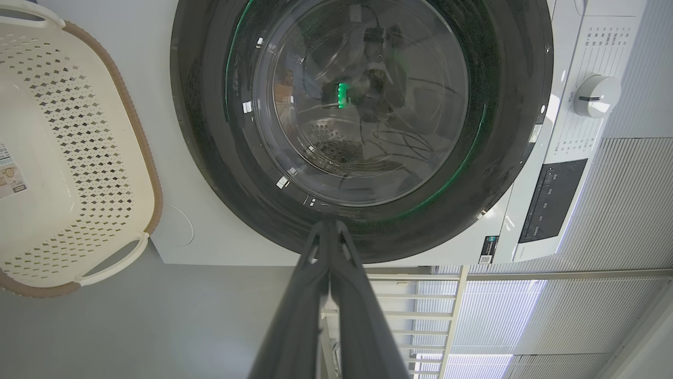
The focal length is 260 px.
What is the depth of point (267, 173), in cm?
37.2
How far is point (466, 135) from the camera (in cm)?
32.5
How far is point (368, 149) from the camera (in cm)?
37.3
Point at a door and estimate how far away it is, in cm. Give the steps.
Position in the image: (515, 158)
Edges: (182, 131), (538, 131)
Span in the image = 538 - 182 = 356 px
Physical span ≈ 44.0 cm
Distance from the camera = focal length × physical span / span in the image = 260 × 44.0 / 356 = 32.1 cm
